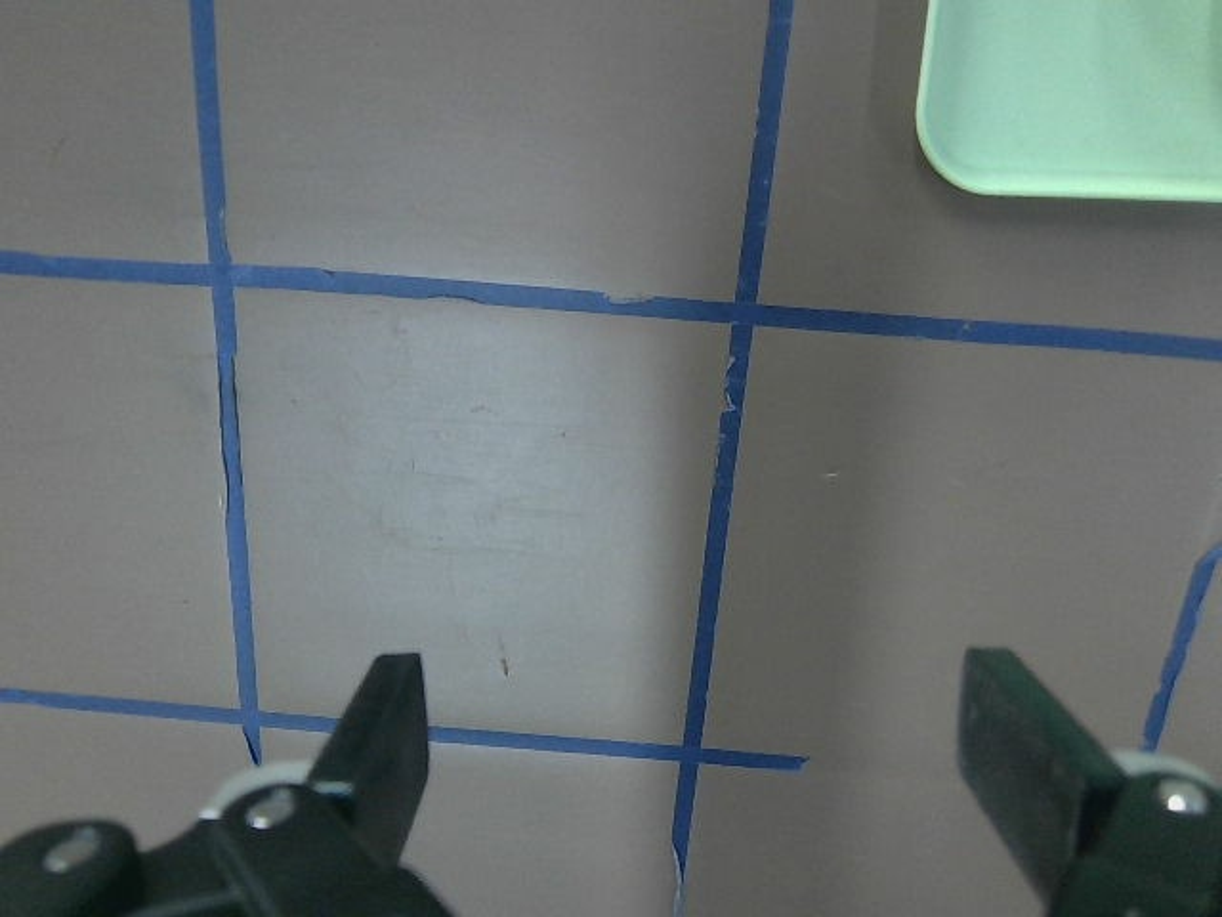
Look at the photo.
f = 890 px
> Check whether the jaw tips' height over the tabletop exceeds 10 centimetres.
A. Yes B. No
A. Yes
